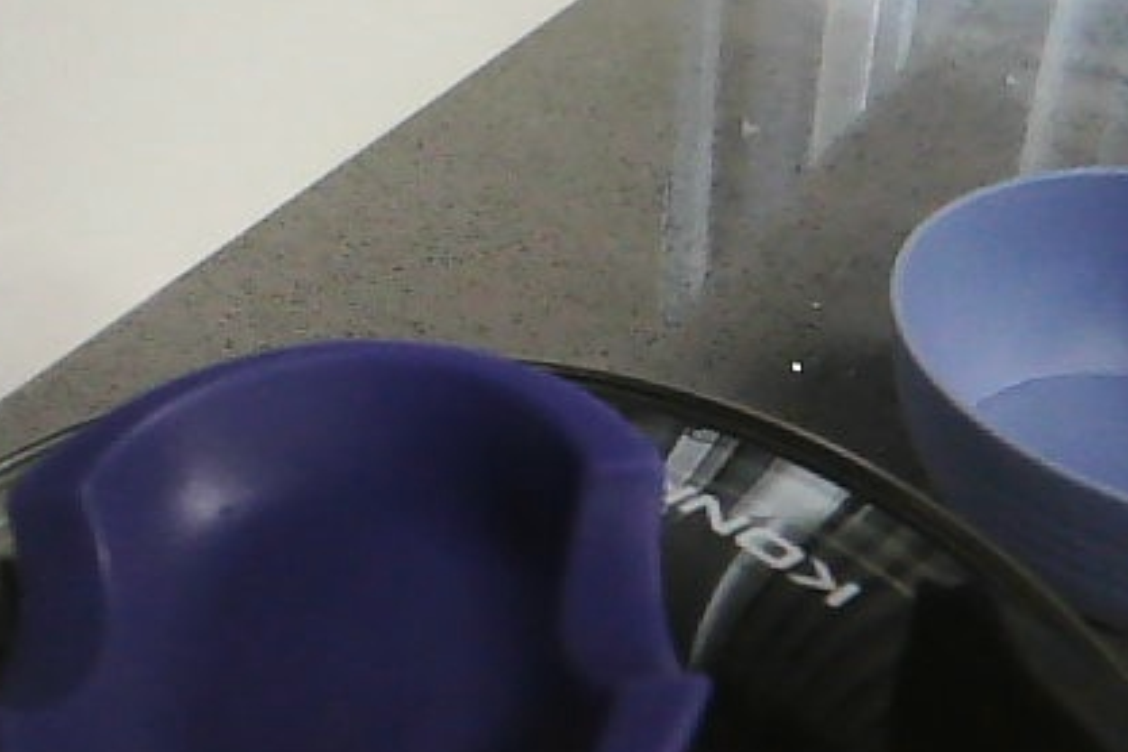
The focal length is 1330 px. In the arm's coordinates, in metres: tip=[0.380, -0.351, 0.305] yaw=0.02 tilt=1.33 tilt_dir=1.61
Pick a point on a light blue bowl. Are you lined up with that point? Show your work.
Light blue bowl: at (1118, 331)
Where the gripper would land if lowered straight down: (476, 663)
Error right in the picture: about 0.181 m
Error up in the picture: about 0.239 m
Picture right, in the arm's axes = (cos(yaw), sin(yaw)) = (cos(0.02), sin(0.02)) = (1.000, 0.020)
Picture up, in the arm's axes = (-sin(yaw), cos(yaw)) = (-0.020, 1.000)
Move = error right * picture right + error up * picture up = 0.181 * (1.000, 0.020) + 0.239 * (-0.020, 1.000) = (0.176, 0.243) m
Goal = tip + move = (0.380, -0.351) + (0.176, 0.243) = (0.556, -0.108) m
Length of the move = sqrt(0.176^2 + 0.243^2) = 0.300 m
Lined up (within 0.02 m)? 0.300 >= 0.02, so no
